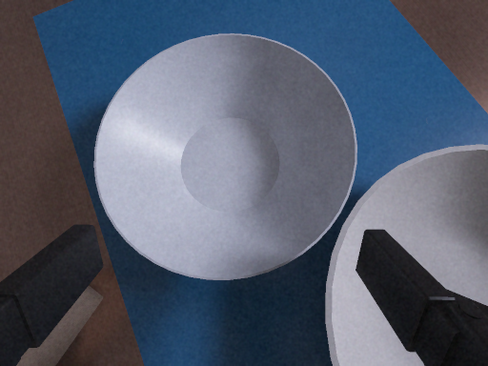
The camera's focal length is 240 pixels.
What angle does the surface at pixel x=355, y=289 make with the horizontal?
37 deg

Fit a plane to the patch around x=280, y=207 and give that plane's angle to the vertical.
47 deg

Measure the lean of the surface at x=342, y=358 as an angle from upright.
30 deg

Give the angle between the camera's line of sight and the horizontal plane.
75 deg

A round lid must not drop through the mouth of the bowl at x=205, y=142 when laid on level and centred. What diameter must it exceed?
6 inches

